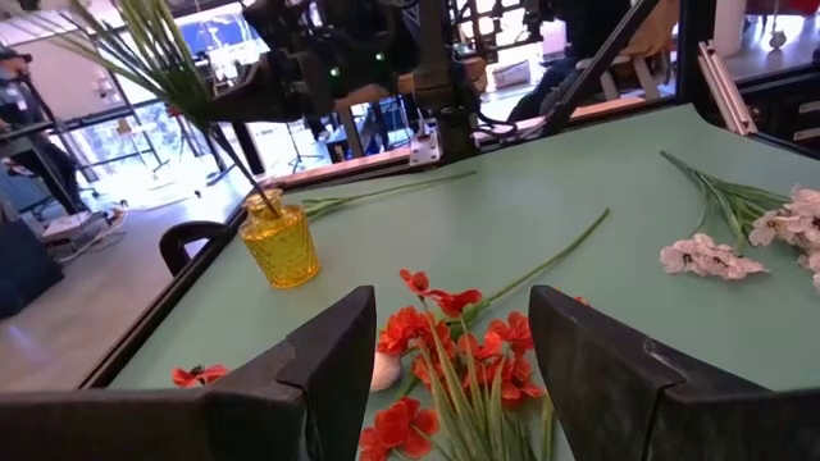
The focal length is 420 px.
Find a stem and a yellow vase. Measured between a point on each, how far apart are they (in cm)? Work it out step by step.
Stem: pixel (568, 250), depth ~ 39.4 cm
Yellow vase: pixel (274, 232), depth ~ 43.3 cm
Offset in the image plane ~ 29.2 cm
Depth offset = 43.3 - 39.4 = 3.9 cm
Distance = sqrt(offset in the image plane**2 + depth offset**2) = sqrt(29.2**2 + 3.9**2) = 29.5 cm
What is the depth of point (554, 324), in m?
0.09
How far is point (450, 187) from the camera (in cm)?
59.8
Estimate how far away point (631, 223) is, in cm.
41.1
